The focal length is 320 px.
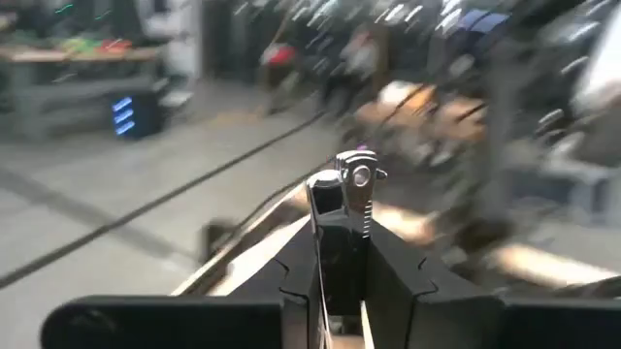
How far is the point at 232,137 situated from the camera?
140.64 inches

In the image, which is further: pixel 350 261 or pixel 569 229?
pixel 569 229

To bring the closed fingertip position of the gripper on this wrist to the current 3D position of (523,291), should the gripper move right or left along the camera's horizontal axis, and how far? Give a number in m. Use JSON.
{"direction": "right", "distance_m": 0.342}

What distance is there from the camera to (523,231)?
77.05 inches

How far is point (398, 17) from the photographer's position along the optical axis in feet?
11.732

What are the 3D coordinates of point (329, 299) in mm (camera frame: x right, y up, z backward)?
(5, -35, -91)

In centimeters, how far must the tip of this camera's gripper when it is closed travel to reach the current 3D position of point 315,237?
2.6

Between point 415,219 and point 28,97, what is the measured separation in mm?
3453

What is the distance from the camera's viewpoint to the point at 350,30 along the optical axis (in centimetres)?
392.5

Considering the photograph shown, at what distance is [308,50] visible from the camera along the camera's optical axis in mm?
4229

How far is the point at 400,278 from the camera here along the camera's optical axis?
65 millimetres

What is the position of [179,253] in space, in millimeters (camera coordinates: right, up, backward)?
(-752, -431, -1775)

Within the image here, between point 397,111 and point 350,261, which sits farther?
point 397,111

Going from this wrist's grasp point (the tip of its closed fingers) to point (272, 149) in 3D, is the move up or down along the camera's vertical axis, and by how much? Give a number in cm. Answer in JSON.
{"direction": "up", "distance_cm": 31.6}

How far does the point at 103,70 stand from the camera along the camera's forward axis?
303.1 cm

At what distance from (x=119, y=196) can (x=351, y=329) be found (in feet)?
8.426

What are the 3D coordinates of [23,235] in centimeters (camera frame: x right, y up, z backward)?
(-163.9, -32.7, -176.4)

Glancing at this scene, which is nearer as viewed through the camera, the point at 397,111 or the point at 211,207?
the point at 397,111

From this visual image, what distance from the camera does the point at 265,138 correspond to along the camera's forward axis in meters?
3.650

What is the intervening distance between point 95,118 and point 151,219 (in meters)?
1.765

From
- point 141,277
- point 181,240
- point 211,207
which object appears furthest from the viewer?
point 211,207

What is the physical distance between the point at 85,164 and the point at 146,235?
4.080ft

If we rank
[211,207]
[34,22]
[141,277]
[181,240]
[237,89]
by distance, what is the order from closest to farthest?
[141,277]
[181,240]
[211,207]
[34,22]
[237,89]

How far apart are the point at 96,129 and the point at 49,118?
0.371m

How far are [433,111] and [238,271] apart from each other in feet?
5.561

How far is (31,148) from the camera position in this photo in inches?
108.27

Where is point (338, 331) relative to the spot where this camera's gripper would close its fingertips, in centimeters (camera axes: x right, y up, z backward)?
(-0.2, -2.7, 1.5)
